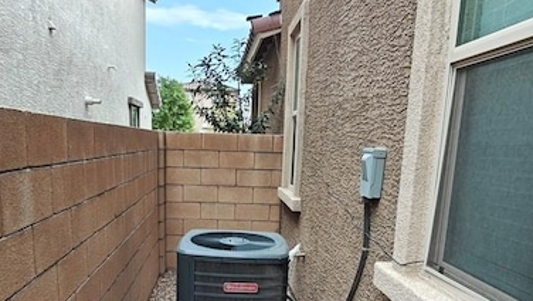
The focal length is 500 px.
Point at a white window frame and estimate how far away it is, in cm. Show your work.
Pixel: (294, 107)
Edges: (291, 209), (302, 2)
Size in the image = √((302 − 291)² + (209 − 2)²) = 207 px
Real size ≈ 173.9 cm
Distance from the camera = focal length × real size ÷ size in the image = 500 × 173.9 ÷ 207 = 420.0 cm
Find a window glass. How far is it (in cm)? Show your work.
Pixel: (503, 169)
Edges: (484, 294), (526, 50)
Size in the image = √((526 − 484)² + (294 − 50)²) = 248 px
Real size ≈ 82.2 cm
Distance from the camera = focal length × real size ÷ size in the image = 500 × 82.2 ÷ 248 = 165.7 cm
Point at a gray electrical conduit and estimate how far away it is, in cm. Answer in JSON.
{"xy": [355, 278], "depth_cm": 247.8}
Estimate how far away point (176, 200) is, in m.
4.71
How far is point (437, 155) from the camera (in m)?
1.94
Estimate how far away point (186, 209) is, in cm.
474.4
